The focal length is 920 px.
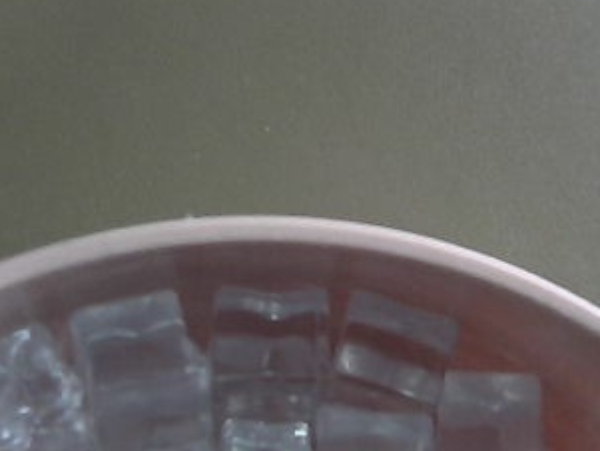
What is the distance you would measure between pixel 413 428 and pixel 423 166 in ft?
0.24

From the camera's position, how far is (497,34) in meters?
0.23

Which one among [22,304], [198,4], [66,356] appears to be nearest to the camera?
[22,304]

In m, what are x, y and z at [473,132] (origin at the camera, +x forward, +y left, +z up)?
(0.229, -0.044, 0.023)

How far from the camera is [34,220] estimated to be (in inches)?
9.00

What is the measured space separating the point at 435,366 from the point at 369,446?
0.066 feet

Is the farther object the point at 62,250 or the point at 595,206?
the point at 595,206

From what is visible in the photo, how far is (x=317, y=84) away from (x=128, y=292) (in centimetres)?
7.9

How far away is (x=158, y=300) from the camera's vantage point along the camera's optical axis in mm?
182

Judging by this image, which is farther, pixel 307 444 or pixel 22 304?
pixel 307 444

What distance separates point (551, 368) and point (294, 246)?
0.195ft

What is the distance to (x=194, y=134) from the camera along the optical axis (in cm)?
22.8

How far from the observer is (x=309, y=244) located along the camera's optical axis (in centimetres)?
13.7

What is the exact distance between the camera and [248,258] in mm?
164

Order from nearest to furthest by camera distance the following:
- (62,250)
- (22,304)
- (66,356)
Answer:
1. (62,250)
2. (22,304)
3. (66,356)

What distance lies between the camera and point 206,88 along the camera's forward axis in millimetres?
226

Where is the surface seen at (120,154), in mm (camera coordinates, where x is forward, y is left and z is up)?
(228, 44, 17)

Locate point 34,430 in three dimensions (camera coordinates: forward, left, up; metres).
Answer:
(0.178, 0.050, -0.038)

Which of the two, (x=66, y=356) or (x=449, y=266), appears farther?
(x=66, y=356)

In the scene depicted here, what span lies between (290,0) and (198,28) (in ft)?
0.08

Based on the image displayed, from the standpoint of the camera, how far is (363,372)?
18.2 centimetres

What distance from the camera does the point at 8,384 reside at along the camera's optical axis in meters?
0.17

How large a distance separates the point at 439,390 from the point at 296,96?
0.08 m
